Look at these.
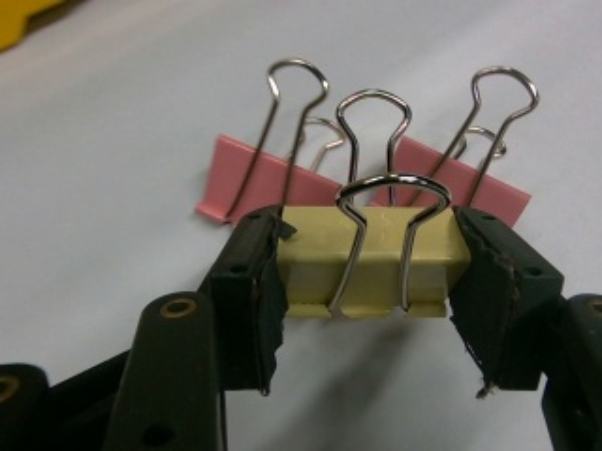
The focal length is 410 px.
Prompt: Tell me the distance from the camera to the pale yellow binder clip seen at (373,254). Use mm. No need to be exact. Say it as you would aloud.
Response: Eighty millimetres.

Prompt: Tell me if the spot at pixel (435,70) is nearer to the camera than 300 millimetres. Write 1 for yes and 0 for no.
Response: 1

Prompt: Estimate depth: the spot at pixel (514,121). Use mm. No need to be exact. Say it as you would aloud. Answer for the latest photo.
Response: One hundred fifty millimetres.

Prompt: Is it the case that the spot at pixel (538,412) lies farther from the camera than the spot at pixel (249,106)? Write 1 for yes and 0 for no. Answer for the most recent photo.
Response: 0

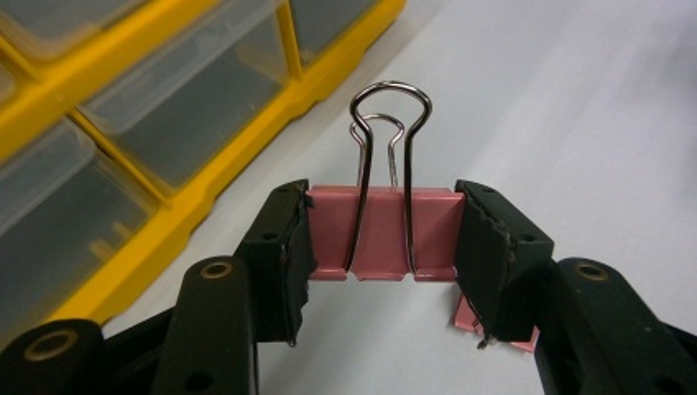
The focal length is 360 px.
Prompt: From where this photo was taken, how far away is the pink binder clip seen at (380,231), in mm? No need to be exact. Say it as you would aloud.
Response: Ninety-eight millimetres.

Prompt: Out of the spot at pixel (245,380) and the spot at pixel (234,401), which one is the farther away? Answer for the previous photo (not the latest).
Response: The spot at pixel (234,401).

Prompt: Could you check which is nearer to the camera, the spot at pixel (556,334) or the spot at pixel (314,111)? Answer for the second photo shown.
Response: The spot at pixel (556,334).

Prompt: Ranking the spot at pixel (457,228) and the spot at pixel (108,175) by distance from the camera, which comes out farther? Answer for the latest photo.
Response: The spot at pixel (108,175).

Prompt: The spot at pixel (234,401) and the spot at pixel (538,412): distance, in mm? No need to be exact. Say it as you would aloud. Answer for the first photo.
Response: Eighty-three millimetres.

